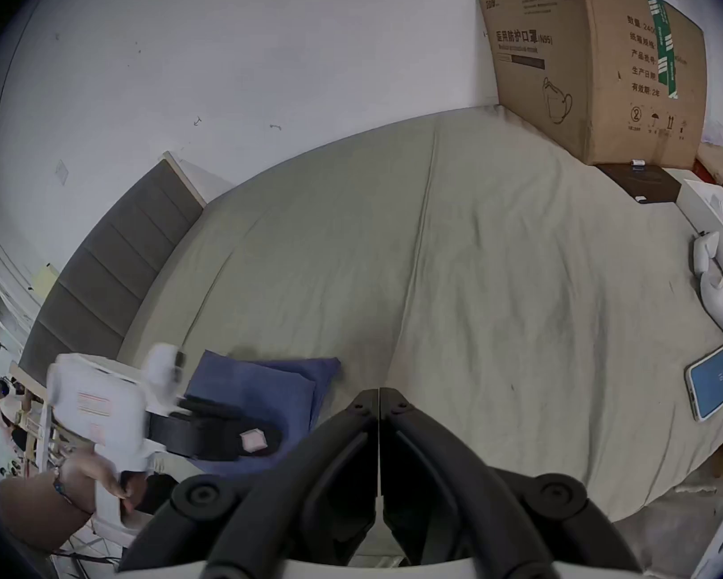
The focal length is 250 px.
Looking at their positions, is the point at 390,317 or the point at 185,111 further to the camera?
the point at 185,111

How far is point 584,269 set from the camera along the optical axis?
0.252 meters

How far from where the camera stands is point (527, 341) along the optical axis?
23.7cm

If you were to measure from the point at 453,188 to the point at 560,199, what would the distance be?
0.207m

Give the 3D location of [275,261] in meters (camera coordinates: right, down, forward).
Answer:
(-0.179, -0.057, 0.504)

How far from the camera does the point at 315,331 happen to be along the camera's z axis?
0.353 metres

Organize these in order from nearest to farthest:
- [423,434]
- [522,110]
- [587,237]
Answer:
1. [423,434]
2. [587,237]
3. [522,110]

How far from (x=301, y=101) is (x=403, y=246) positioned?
0.862 metres

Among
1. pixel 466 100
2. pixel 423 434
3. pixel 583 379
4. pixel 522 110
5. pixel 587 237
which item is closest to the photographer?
pixel 423 434

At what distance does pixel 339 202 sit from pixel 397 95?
62.5 cm

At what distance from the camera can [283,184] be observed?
80.4 cm

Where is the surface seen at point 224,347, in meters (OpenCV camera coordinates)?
(-0.246, 0.103, 0.405)

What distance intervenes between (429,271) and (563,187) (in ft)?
1.088

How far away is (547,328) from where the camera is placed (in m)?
0.234

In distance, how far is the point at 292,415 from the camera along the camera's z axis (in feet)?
0.836

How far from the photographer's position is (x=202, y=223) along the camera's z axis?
0.951 m

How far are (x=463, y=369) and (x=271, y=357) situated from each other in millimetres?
265

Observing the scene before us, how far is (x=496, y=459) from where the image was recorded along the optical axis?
0.181 m

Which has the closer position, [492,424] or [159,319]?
[492,424]

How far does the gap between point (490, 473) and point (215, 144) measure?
1362mm

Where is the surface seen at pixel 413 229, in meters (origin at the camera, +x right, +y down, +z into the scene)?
(0.087, -0.101, 0.411)

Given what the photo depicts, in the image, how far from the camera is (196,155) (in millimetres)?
970

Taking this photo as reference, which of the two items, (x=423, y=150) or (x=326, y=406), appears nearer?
(x=326, y=406)
